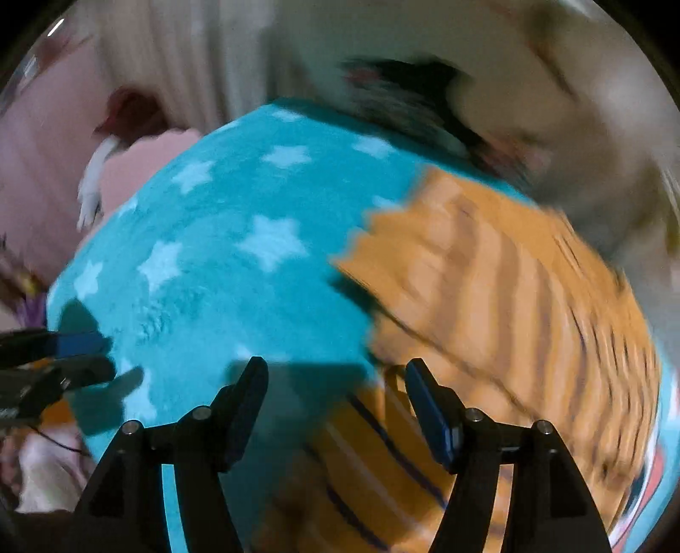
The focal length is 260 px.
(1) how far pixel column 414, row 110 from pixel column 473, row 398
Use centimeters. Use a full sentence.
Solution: Pixel column 414, row 110 and pixel column 473, row 398 sit about 26 cm from each other.
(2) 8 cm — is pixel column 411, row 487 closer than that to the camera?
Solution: No
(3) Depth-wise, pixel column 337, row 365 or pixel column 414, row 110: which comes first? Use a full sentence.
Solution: When pixel column 337, row 365 and pixel column 414, row 110 are compared by distance to the camera, the closer is pixel column 337, row 365.
